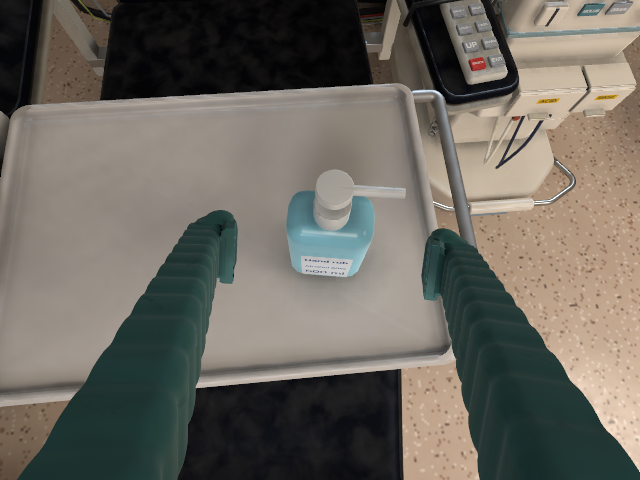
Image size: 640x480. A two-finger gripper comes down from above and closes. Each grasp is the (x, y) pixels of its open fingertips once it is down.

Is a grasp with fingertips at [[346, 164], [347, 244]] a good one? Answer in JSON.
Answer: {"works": true}

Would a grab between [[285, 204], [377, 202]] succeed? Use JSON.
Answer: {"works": false, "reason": "finger_hits_object"}

